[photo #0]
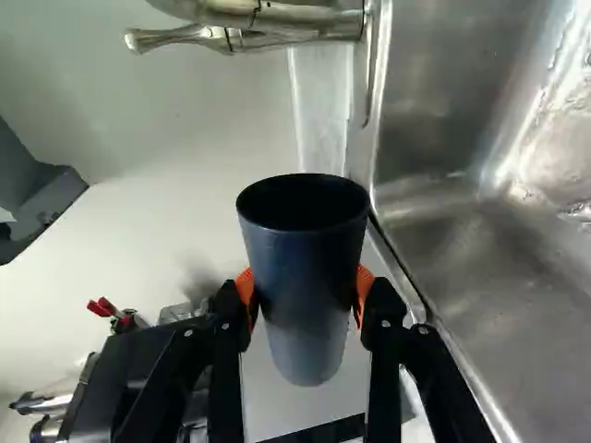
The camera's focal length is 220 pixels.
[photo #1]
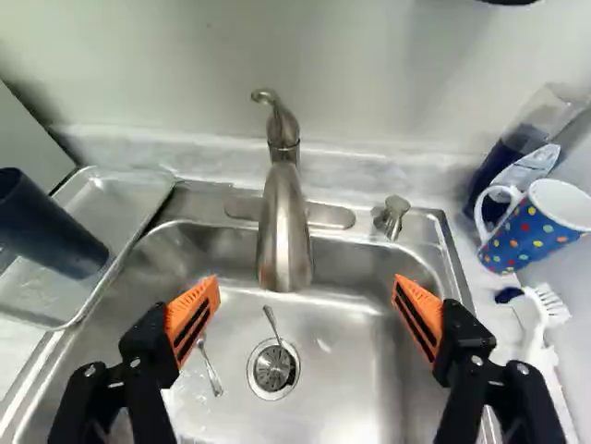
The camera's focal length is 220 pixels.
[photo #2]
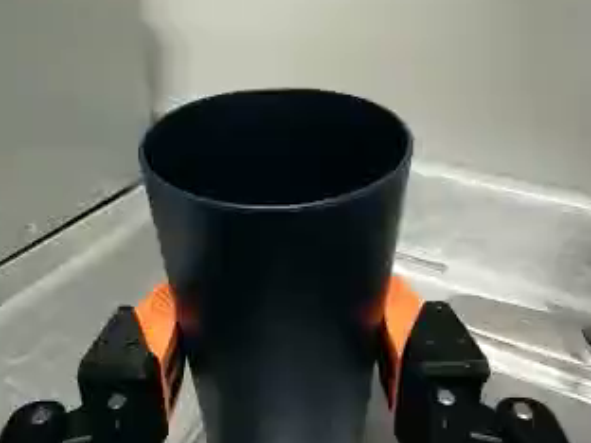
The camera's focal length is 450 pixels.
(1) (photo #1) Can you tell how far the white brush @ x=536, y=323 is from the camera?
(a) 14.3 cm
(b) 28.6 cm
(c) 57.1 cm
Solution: (b) 28.6 cm
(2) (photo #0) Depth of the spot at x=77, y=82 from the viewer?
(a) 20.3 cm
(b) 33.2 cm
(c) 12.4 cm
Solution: (b) 33.2 cm
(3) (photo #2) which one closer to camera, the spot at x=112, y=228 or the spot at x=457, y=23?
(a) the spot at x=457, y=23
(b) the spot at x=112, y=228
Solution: (a) the spot at x=457, y=23
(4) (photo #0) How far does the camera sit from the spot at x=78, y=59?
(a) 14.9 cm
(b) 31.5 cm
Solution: (b) 31.5 cm
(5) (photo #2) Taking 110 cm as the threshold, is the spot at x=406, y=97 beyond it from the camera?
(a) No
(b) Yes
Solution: (a) No
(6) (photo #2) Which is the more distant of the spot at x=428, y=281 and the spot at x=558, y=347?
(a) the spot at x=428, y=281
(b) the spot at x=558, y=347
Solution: (a) the spot at x=428, y=281
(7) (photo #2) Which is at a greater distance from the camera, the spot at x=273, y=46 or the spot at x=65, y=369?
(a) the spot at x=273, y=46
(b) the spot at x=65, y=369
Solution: (a) the spot at x=273, y=46
